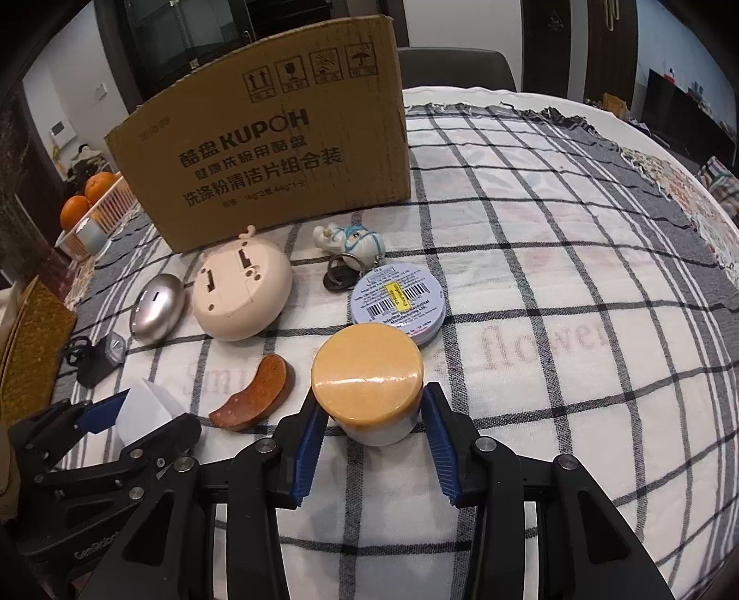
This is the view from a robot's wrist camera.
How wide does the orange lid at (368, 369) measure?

around 39 mm

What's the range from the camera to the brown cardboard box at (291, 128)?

around 150 mm

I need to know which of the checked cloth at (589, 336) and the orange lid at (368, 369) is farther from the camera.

the checked cloth

